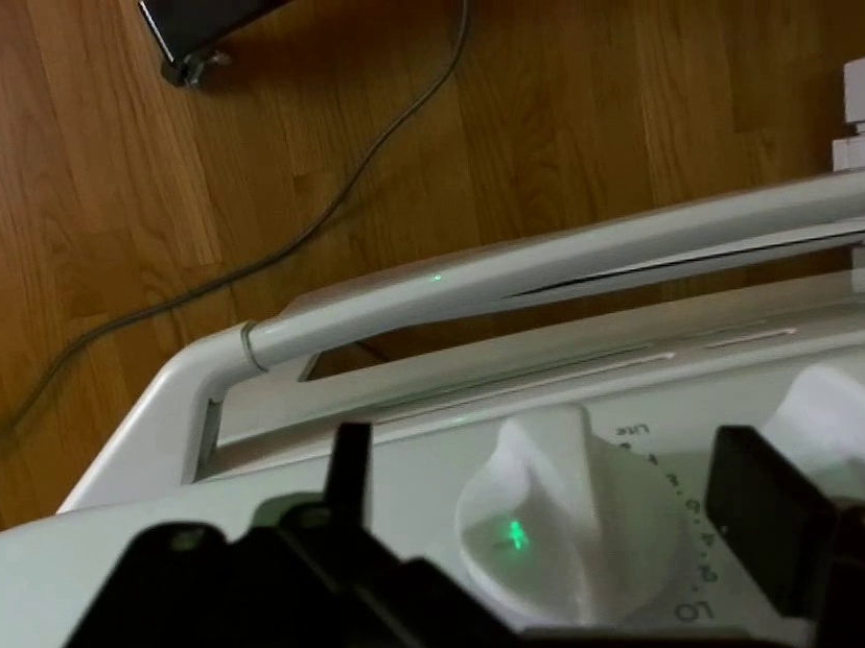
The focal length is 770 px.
The knob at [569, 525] would linger in the frame longest under a pan in which direction, right or left? right
To push the knob off the nearer of the photo's left and right edges, which side of it do I poke, left or right? left
